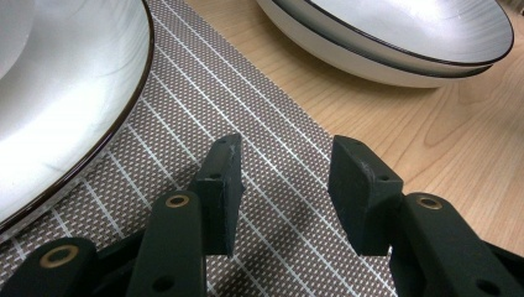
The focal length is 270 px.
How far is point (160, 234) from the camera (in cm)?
5.7
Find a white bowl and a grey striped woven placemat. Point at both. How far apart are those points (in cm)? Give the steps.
White bowl: pixel (381, 72), depth ≈ 13.5 cm
Grey striped woven placemat: pixel (210, 98), depth ≈ 13.5 cm
Offset across the image ≈ 8.7 cm
Depth offset = 13.5 − 13.5 = 0.0 cm
Distance = √(offset across the image² + depth offset²) = √(8.7² + 0.0²) = 8.7 cm
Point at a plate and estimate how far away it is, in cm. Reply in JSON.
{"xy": [73, 82], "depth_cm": 11.3}
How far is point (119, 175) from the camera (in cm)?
10.5
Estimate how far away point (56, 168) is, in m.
0.09
